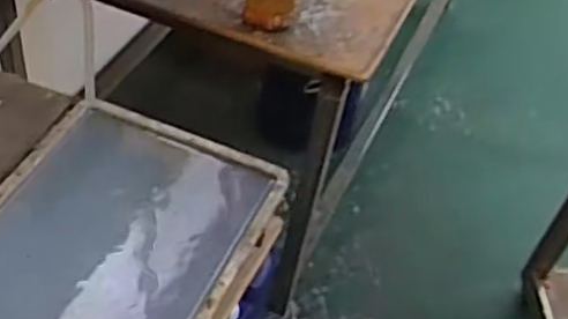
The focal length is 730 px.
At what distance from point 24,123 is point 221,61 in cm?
112.9

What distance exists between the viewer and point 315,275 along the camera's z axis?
6.499 feet

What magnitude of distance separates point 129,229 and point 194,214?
0.08 meters

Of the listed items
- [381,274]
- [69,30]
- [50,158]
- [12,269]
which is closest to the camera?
[12,269]

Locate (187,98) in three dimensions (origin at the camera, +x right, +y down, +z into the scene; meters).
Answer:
(-0.282, -0.177, 2.129)

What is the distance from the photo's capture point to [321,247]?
2036 mm

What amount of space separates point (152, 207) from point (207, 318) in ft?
0.59

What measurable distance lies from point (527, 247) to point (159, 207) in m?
1.32

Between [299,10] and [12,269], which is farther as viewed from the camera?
[299,10]

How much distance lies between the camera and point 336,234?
2.05m

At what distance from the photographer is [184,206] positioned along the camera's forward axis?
85.1cm

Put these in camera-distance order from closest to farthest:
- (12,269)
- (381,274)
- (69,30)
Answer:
(12,269)
(69,30)
(381,274)

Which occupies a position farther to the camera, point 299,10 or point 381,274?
point 381,274

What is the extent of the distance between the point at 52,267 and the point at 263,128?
152.9 cm

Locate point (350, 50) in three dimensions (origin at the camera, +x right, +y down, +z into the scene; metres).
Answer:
(0.105, -0.179, 1.249)

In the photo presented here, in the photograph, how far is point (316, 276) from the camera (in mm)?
1980

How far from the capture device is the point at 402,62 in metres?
2.50

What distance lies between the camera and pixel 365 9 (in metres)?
1.32

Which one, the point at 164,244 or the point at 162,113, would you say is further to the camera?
the point at 162,113

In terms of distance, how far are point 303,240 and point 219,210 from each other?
855 millimetres

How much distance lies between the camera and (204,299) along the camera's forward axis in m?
0.73

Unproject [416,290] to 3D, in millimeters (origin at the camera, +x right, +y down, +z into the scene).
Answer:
(334, 338, 1933)

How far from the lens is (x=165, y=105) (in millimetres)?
2143
